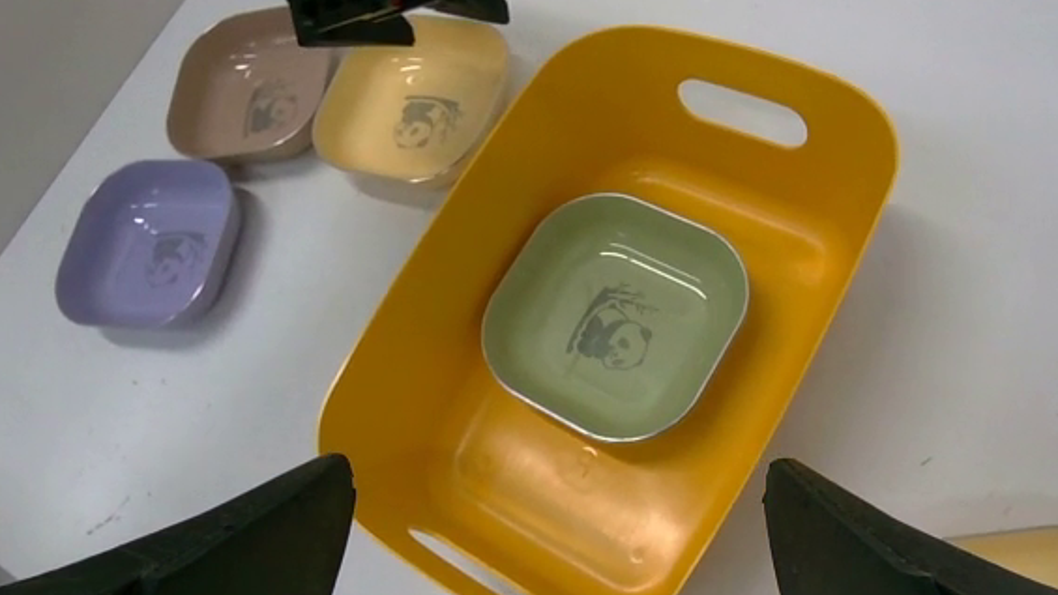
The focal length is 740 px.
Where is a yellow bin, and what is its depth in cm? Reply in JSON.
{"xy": [570, 534], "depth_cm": 44.1}
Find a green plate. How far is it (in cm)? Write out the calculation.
Position in the image: (615, 317)
Edges: (555, 416), (671, 215)
Apparent size = sqrt((671 - 555)**2 + (416 - 215)**2) = 232 px
True size ~ 13.8 cm
Distance from the camera = focal length * true size / apparent size = 740 * 13.8 / 232 = 44.0 cm
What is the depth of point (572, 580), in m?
0.43
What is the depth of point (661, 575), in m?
0.42
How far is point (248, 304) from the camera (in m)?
0.56
